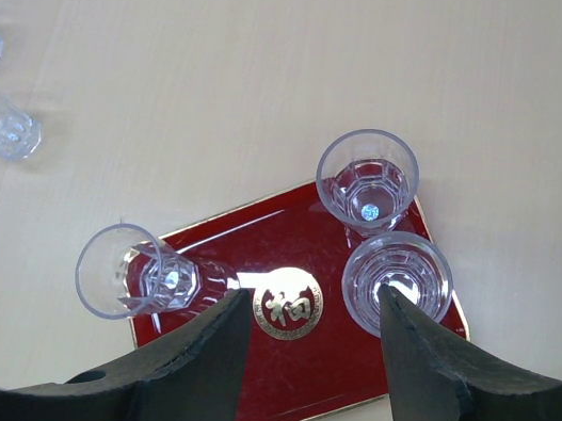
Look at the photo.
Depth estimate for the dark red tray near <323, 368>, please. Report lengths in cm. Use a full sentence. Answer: Judging by eye, the dark red tray near <323, 368> is 31.1 cm from the camera.
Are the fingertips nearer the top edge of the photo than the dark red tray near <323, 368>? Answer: Yes.
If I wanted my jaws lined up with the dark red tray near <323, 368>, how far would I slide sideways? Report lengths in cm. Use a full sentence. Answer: The left-right offset of the dark red tray near <323, 368> with respect to the end effector is 0.1 cm right.
